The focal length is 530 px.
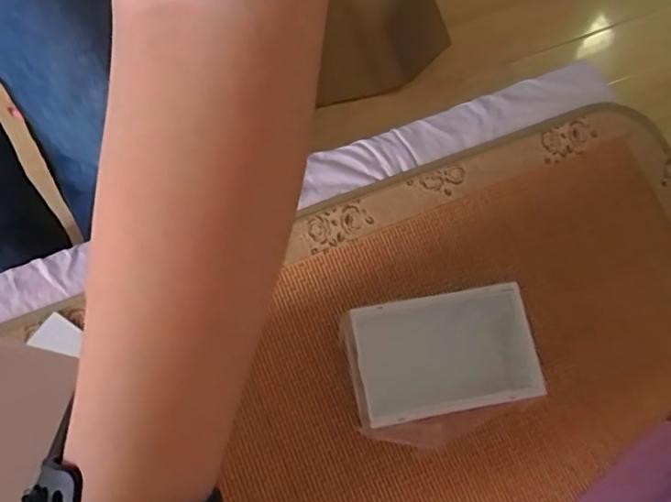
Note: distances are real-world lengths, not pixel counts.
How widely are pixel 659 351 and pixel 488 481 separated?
0.866 feet

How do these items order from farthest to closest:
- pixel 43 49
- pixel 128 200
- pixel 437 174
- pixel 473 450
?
pixel 437 174, pixel 473 450, pixel 43 49, pixel 128 200

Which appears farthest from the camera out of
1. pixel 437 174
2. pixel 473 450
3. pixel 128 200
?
pixel 437 174

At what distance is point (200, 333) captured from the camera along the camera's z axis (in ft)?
0.526

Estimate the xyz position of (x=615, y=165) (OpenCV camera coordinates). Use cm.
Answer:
(36.0, -11.0, 68.6)

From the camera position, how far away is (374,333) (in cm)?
53.8

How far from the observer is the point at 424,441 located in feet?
1.786

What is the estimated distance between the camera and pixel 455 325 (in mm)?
560

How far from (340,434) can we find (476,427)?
149mm

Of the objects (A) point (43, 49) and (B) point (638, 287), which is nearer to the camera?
(A) point (43, 49)

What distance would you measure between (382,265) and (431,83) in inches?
37.03

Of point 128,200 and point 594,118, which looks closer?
point 128,200

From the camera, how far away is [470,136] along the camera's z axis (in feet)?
2.190

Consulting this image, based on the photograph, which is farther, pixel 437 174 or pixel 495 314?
pixel 437 174

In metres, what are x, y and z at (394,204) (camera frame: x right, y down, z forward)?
(0.070, -0.055, 0.635)

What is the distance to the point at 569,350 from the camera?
63.3 centimetres

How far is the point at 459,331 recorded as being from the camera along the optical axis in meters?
0.559

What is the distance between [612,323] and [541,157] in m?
0.222

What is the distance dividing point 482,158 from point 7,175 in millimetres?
629

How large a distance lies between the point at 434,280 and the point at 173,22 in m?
0.499

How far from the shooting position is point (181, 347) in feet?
0.522

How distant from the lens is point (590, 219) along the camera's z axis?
0.681 meters

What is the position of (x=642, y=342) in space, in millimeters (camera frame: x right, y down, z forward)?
(367, 109, 640)
